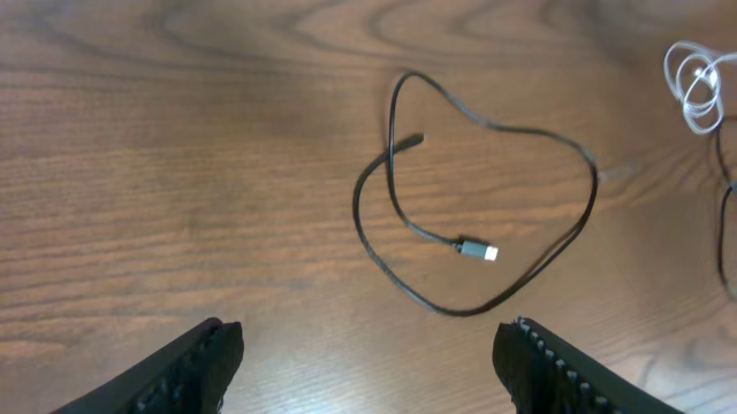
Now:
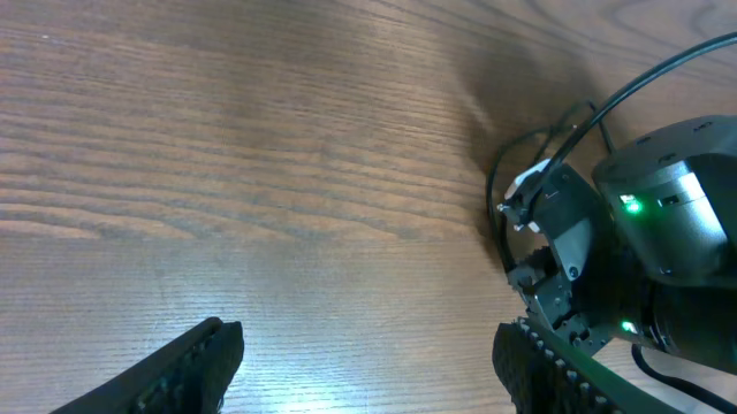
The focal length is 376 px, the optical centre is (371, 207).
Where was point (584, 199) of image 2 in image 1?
moved
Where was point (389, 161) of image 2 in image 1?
[264, 217]
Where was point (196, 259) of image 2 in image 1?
[71, 368]
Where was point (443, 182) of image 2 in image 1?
[326, 223]
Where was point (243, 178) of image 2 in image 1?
[110, 272]
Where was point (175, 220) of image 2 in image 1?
[40, 334]
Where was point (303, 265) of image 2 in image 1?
hidden
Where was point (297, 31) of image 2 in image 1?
[141, 116]
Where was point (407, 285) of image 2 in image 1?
[310, 335]
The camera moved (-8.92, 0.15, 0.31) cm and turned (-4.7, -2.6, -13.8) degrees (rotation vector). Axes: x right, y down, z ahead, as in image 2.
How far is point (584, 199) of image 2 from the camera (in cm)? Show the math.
Match in image 1: it moved, so can't triangulate
Depth by eye ≈ 25.0 cm
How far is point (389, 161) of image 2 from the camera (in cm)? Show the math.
Match in image 1: (264, 217)
Lens distortion: small
Corrected for the turn = (264, 217) rotated by (4.7, 2.6, 13.8) degrees = (286, 163)
Shift in x = 286 − 389 = -103 px
Pixels from centre = 286 − 371 = -85 px
Depth = (focal length × move right − pixels from centre × move ahead) / shift = (376 × (-8.92) − (-85) × 0.31) / (-103) = (-3353.92 − (-26.35)) / (-103) = -3327.57 / (-103) = 32.3 cm
